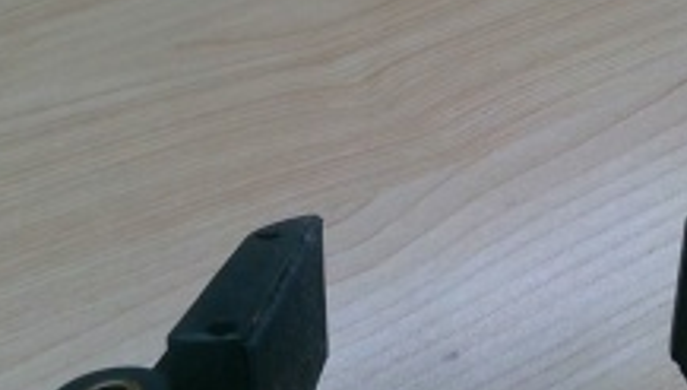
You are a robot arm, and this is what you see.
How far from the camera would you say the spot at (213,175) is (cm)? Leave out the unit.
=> 22.1
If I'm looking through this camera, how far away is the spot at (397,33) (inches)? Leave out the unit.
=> 10.0
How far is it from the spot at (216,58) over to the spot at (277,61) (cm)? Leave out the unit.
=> 2.1
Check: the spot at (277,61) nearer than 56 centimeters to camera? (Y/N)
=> Y
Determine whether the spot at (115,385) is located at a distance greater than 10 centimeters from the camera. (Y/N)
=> N
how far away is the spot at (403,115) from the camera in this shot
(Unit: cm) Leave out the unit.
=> 22.9
